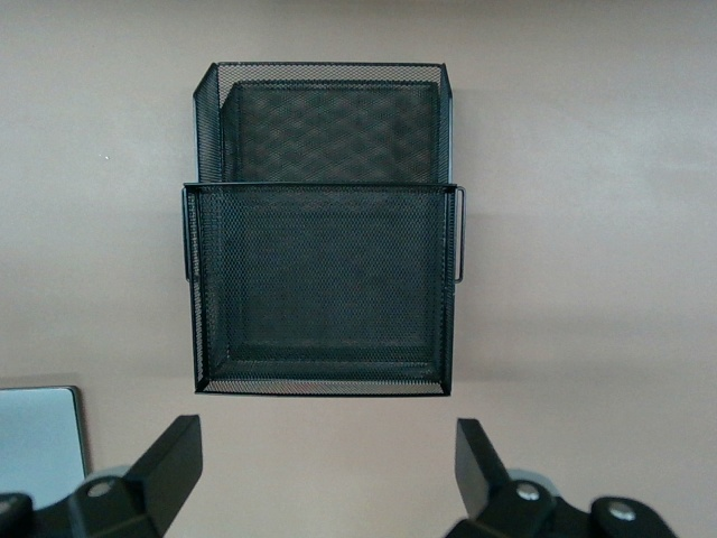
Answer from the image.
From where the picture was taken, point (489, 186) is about 54 cm away.
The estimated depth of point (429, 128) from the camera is 53 cm.
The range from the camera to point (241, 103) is 52 cm.
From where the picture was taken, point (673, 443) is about 58 cm away.
